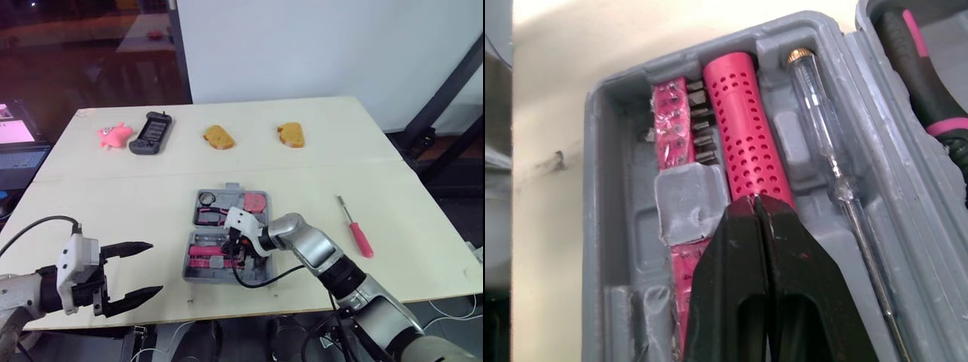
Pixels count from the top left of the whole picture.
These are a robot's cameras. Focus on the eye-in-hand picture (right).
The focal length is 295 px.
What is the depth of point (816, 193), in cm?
11.0
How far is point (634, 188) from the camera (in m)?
0.127
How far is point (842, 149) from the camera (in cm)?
10.2
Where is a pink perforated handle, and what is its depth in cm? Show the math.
Location: (745, 139)
Opposite edges: (721, 141), (769, 128)
Size in the image = √((769 − 721)² + (141 − 128)²) = 50 px
Real size ≈ 2.0 cm
Distance = focal length × real size ÷ size in the image = 295 × 2.0 ÷ 50 = 11.8 cm
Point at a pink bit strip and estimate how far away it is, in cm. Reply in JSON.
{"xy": [674, 135], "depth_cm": 11.9}
